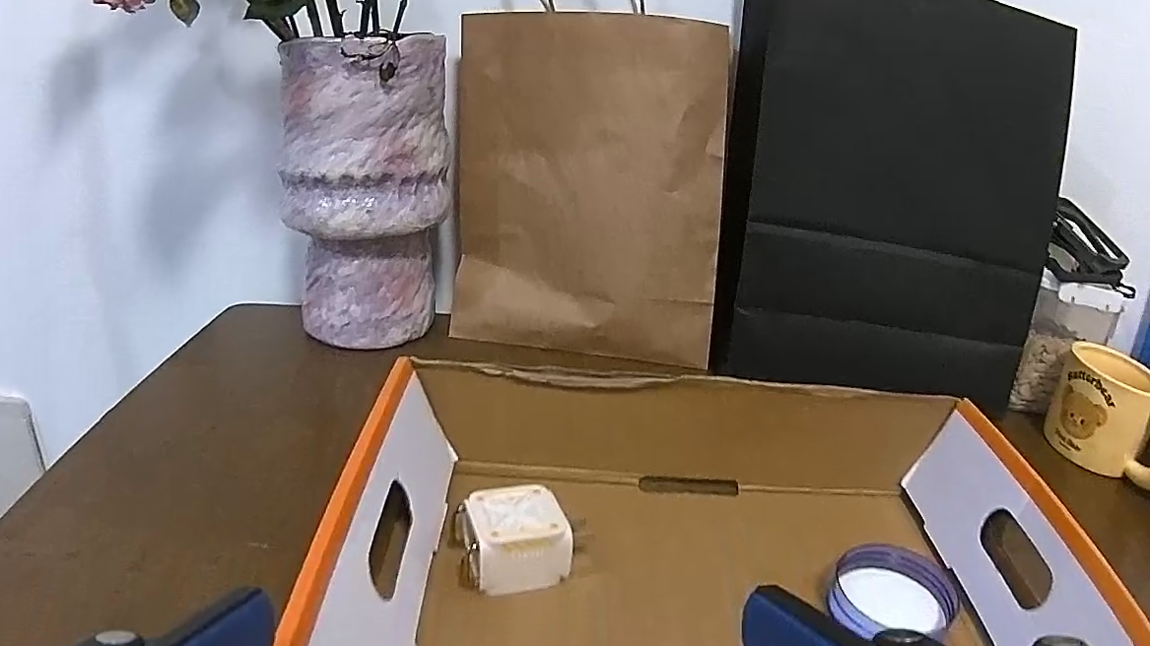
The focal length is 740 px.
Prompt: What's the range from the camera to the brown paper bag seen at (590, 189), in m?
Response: 0.535

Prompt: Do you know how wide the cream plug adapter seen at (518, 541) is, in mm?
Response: 46

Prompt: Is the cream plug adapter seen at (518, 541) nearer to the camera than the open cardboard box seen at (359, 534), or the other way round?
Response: open cardboard box

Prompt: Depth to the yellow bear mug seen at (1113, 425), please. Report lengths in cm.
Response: 42.4

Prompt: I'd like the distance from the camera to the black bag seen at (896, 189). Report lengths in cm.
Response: 45.9

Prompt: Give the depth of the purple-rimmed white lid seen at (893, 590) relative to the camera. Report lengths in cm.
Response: 33.3

